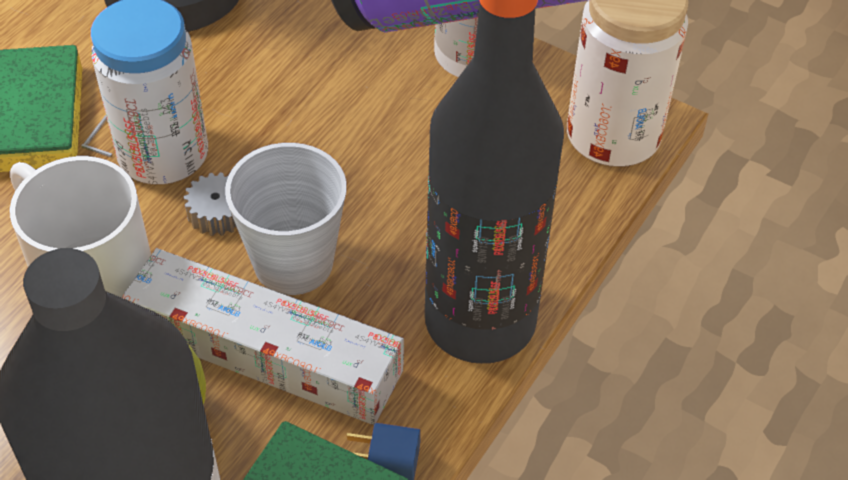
The camera's distance to the jar @ [149, 90] comes out to eighty-nine centimetres.
The camera's distance to the cup @ [288, 204] comes out to ninety-two centimetres.
The camera's distance to the spot at [300, 22] comes out to one hundred eight centimetres.
The camera's distance to the gear @ [209, 205] comes out to ninety-four centimetres.
The camera's distance to the spot at [480, 355] comes out to eighty-seven centimetres.
The camera's distance to the box @ [273, 336] comes out to eighty-four centimetres.
Seen from the camera, of the spot at [151, 435] and the spot at [279, 152] the further one is the spot at [279, 152].
The distance between the lens and the spot at [566, 345] is two hundred centimetres.
